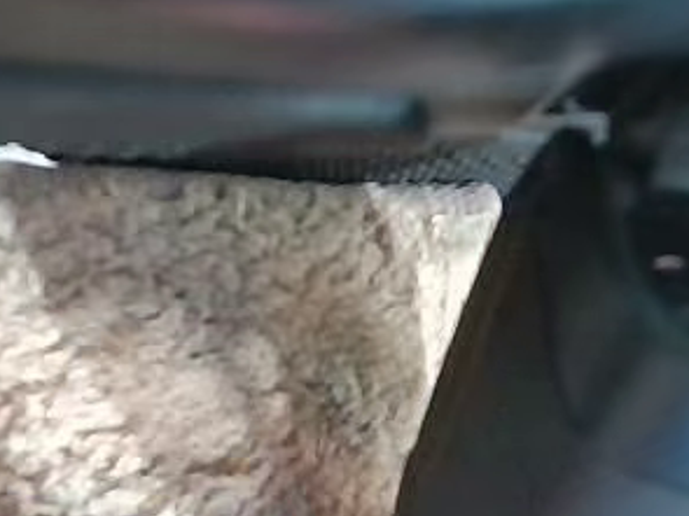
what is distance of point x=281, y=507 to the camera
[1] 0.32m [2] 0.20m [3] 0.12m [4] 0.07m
[4]
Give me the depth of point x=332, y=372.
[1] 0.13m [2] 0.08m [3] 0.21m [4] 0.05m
[2]
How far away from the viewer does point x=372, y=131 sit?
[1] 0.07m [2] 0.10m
[1]
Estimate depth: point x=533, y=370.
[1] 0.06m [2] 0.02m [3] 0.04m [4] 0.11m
[1]
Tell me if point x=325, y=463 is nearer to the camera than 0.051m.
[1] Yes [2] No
[2]
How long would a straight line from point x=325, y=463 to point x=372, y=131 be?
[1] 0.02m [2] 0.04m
[2]
